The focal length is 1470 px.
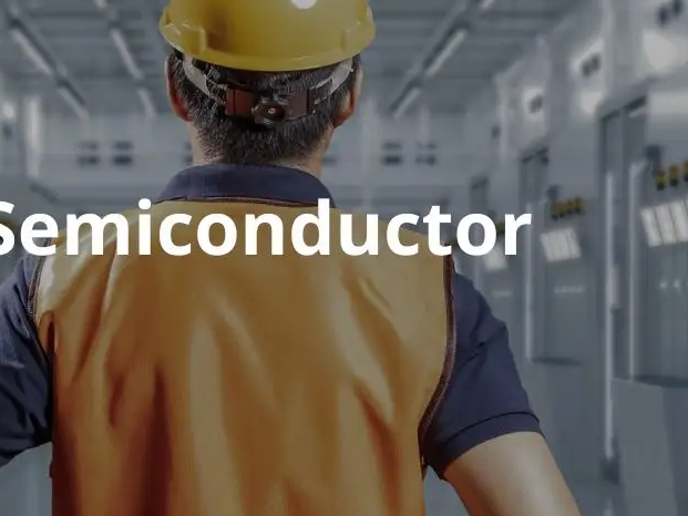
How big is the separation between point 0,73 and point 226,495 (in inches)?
1031

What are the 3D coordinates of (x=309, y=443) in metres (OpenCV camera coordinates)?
(-0.03, 0.16, 1.28)

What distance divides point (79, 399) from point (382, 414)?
270 mm

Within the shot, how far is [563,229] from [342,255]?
12.8 meters

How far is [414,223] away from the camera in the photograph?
1267 mm

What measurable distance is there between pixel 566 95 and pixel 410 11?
108 inches

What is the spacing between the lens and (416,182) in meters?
31.8

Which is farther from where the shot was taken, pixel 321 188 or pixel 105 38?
pixel 105 38

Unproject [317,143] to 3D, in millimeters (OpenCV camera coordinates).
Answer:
(-26, -112, 1429)

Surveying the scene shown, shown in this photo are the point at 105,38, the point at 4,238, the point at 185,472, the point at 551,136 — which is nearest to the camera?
the point at 185,472

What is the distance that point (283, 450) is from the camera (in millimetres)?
1279

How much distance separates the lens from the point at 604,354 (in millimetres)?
12955

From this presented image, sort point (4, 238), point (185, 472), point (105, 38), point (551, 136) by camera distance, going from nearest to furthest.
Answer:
point (185, 472) → point (4, 238) → point (551, 136) → point (105, 38)

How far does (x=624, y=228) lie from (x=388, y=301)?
11.4 metres

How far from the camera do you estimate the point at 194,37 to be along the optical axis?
1377mm

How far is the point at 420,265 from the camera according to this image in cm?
132

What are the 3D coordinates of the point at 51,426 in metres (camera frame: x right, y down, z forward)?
(-0.27, 0.16, 1.35)

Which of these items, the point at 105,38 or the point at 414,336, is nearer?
the point at 414,336

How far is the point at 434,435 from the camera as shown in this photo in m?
1.31

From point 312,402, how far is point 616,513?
10279 mm

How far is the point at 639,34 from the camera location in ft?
58.3

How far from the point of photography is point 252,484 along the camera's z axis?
4.24ft
